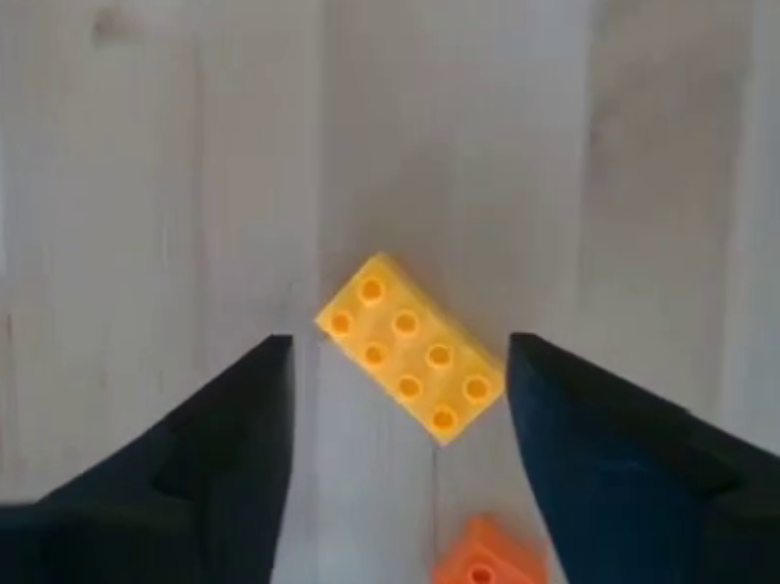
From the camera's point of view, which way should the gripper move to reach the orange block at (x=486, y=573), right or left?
Right
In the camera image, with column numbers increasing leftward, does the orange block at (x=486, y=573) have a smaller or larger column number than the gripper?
Smaller
